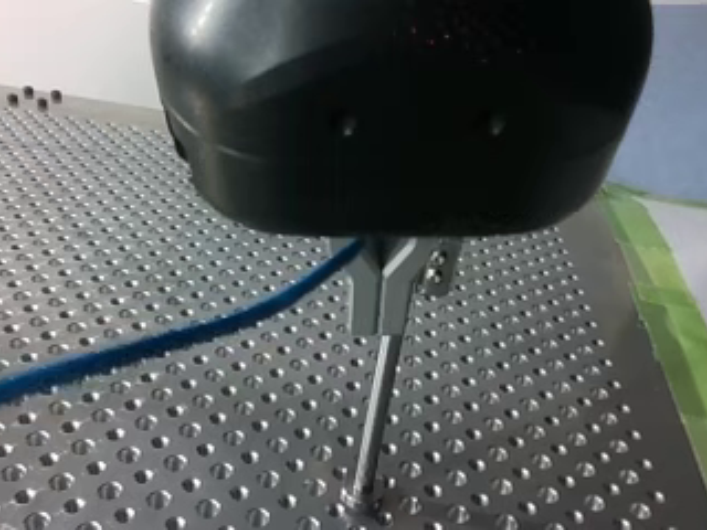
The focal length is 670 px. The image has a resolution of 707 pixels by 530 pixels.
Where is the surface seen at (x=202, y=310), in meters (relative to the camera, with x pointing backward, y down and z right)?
(-0.381, 0.026, -0.087)

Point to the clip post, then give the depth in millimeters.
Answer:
(370, 420), 257 millimeters

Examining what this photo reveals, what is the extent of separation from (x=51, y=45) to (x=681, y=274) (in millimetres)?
909

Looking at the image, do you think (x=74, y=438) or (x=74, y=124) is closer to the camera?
(x=74, y=438)

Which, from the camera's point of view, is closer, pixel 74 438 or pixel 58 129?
pixel 74 438

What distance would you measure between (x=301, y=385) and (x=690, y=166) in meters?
0.563

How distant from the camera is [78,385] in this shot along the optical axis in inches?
12.37

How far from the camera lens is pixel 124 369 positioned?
327 mm

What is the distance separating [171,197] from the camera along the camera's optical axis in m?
0.508

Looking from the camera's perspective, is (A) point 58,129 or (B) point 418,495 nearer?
(B) point 418,495

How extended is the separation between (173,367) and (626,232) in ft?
1.296

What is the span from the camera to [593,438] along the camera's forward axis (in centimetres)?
33.1

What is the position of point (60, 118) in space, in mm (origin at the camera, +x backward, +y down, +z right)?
(-623, -137, -273)

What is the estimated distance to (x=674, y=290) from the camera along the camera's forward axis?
482 mm

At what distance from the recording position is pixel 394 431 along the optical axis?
1.034 ft

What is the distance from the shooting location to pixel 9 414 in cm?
29.1

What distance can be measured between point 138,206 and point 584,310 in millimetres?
318

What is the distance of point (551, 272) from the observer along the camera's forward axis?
0.479 meters

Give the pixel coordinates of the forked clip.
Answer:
(389,285)
